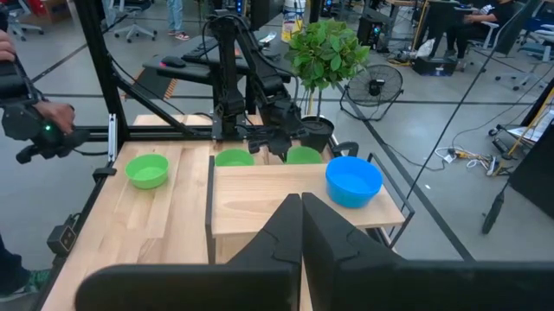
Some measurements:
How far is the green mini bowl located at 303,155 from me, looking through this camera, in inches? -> Around 32.4 in
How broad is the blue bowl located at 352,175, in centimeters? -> Around 11.3 cm
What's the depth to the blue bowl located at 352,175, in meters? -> Around 0.631 m
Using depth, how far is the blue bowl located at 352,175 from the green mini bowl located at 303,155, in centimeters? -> Around 21.8 cm
